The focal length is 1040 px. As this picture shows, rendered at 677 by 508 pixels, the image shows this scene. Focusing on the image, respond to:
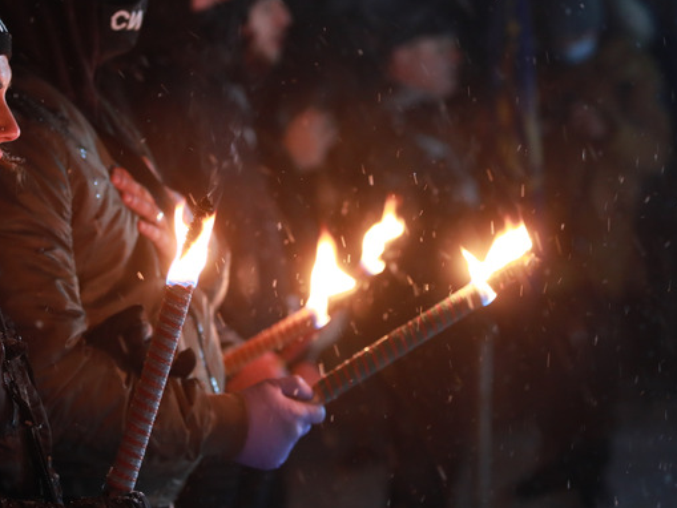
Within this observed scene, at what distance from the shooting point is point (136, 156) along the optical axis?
109 inches

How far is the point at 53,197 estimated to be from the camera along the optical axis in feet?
7.32

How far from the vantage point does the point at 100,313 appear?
8.08 feet

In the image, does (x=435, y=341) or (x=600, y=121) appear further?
(x=600, y=121)

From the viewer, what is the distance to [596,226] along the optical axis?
571 centimetres

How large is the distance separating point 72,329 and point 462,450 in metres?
2.01

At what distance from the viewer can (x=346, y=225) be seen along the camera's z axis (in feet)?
13.1

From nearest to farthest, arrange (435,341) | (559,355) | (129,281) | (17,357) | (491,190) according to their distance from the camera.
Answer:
(17,357)
(129,281)
(435,341)
(491,190)
(559,355)

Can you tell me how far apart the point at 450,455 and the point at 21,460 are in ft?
7.44

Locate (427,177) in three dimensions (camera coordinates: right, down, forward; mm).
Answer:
(331, -287, 3934)

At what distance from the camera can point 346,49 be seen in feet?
14.6

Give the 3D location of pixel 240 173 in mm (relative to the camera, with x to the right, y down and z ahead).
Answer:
(-357, -293, 3750)

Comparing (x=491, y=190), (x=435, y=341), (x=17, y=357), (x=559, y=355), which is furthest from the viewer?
(x=559, y=355)

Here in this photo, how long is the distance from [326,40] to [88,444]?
107 inches

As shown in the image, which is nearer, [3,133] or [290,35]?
[3,133]

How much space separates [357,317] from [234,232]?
24.2 inches

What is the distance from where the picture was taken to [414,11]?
474cm

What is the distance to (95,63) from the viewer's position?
2.71 metres

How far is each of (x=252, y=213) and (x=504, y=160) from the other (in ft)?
5.36

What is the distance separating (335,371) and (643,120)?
3.80 meters

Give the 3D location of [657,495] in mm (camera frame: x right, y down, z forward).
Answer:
(1672, 1272, 5689)

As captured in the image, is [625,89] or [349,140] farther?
[625,89]

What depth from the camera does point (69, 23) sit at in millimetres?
2615
